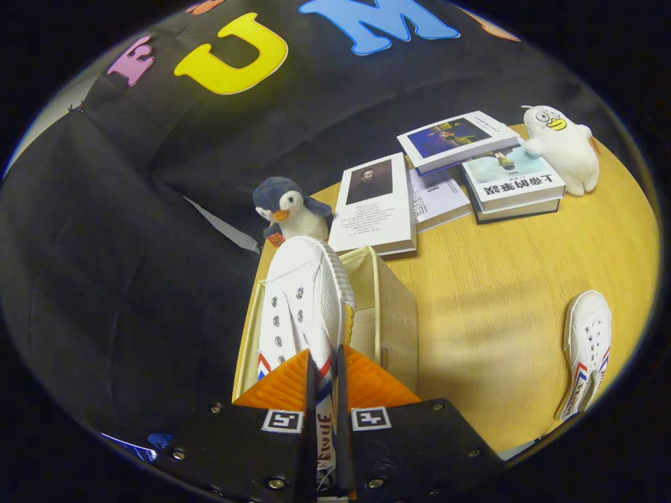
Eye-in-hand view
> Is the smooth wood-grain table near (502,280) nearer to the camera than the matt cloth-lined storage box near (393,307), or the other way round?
The matt cloth-lined storage box.
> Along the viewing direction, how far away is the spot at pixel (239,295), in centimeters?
Around 101.1 centimeters.
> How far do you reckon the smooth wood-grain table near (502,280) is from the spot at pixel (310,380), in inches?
Around 13.2 inches.
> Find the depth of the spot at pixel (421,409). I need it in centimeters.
Around 6.1 centimeters.
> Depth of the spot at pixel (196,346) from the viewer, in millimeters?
Around 757 millimeters.
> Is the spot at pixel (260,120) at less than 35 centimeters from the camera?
Nope.
